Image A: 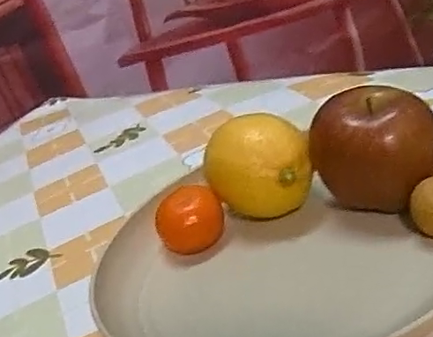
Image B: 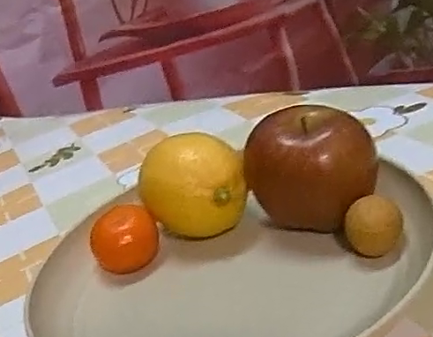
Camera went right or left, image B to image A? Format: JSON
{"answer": "left"}
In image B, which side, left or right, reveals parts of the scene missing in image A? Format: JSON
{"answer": "right"}
